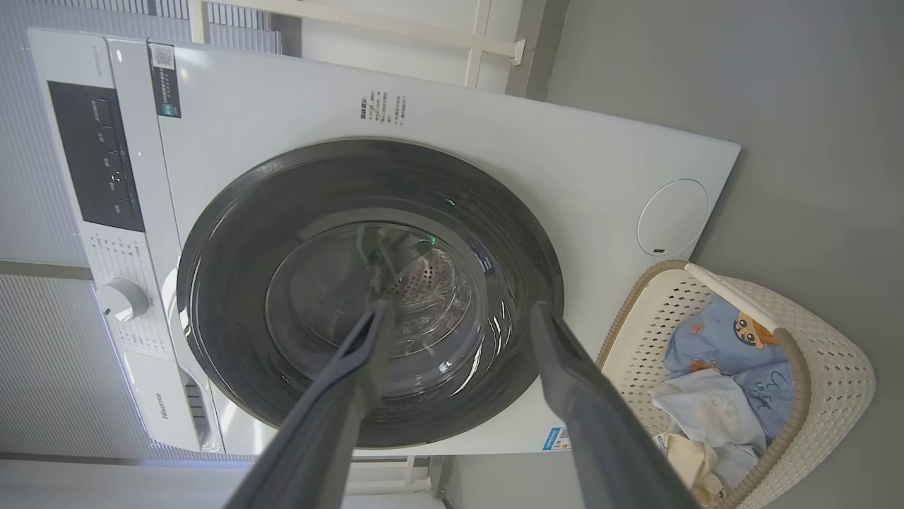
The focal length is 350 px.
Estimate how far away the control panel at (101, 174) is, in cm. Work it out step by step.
Physical span ≈ 14.3 cm
Edge pixels: (81, 85), (113, 227)
Apparent span = √((113 − 81)² + (227 − 85)²) = 146 px
Depth = focal length × physical span / apparent span = 350 × 14.3 / 146 = 34.3 cm
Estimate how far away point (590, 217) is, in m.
0.432
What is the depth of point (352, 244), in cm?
44.0
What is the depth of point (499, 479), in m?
1.101
